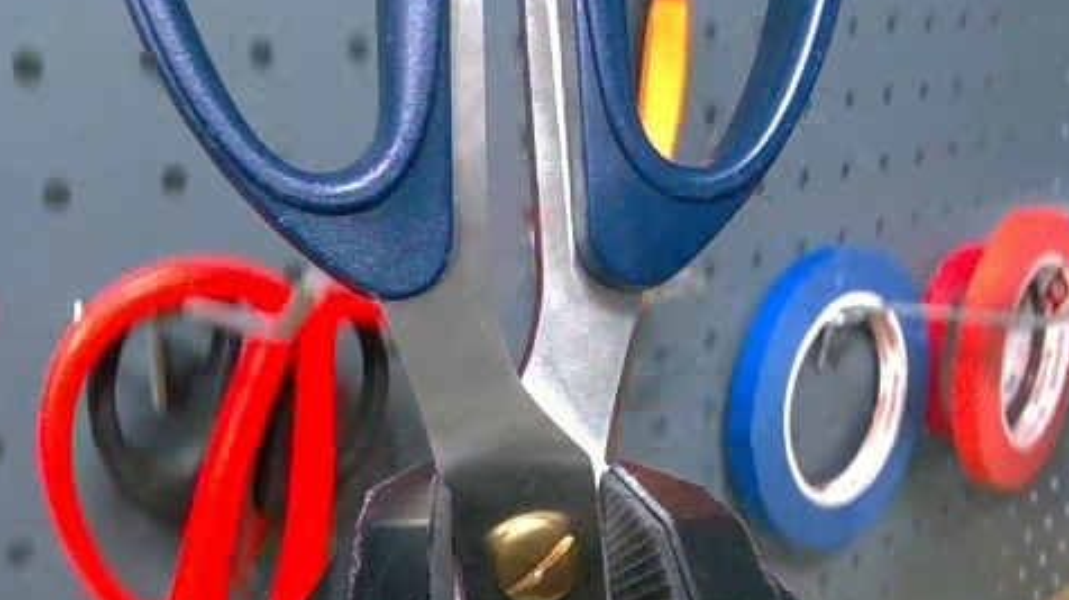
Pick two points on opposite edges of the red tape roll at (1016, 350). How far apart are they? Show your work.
Actual size ≈ 12.0 cm
Endpoints: (994, 485), (1040, 208)
Size in pixels = sqrt((1040 - 994)^2 + (485 - 208)^2) = 281 px
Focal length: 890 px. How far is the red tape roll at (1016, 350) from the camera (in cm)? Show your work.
Distance = focal length * actual size / size in pixels = 890 * 12.0 / 281 = 38.0 cm
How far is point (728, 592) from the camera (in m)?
0.073
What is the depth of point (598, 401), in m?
0.098
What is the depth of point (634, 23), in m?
0.246
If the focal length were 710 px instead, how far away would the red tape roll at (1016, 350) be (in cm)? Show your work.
Distance = focal length * actual size / size in pixels = 710 * 12.0 / 281 = 30.3 cm
